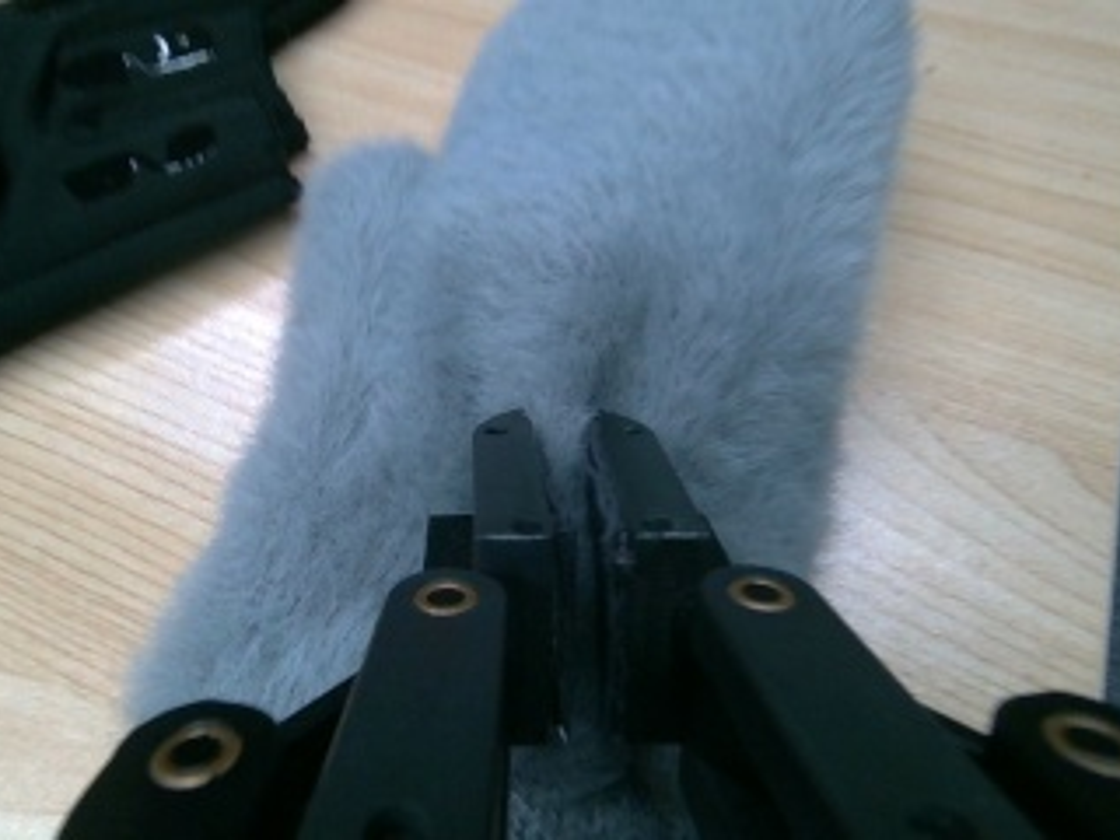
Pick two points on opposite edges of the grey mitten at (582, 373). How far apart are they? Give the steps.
Real size ≈ 9.5 cm
Edge pixels: (288, 317), (838, 423)
Apparent size = √((838 − 288)² + (423 − 317)²) = 560 px
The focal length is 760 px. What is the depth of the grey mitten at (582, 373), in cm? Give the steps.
Distance = focal length × real size ÷ apparent size = 760 × 9.5 ÷ 560 = 12.9 cm
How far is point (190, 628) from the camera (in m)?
0.11
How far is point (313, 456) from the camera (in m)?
0.12
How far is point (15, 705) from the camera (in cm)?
12.0
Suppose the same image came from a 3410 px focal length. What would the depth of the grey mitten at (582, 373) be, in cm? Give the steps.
Distance = focal length × real size ÷ apparent size = 3410 × 9.5 ÷ 560 = 57.8 cm
